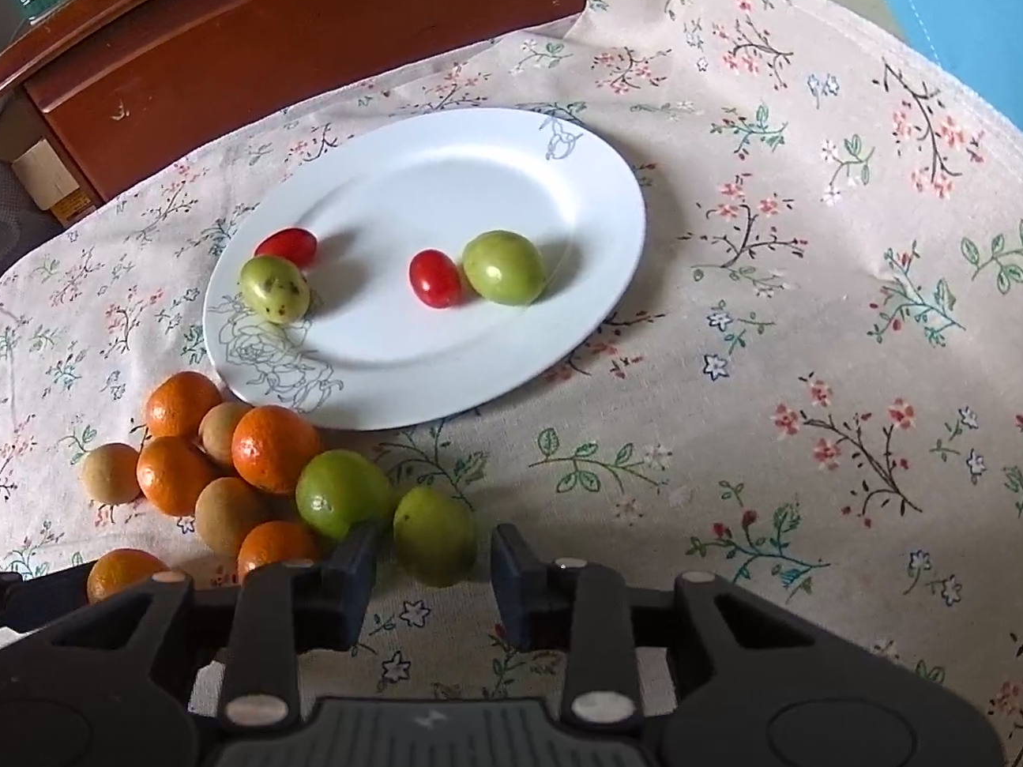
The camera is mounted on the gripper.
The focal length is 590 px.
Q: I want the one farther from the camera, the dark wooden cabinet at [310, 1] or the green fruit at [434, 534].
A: dark wooden cabinet
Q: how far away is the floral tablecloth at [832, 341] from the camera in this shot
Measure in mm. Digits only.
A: 176
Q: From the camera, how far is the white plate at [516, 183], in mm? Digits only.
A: 269
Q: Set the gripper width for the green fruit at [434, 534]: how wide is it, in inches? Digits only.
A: 1.0
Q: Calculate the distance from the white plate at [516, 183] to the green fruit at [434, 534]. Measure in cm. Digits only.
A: 19.1
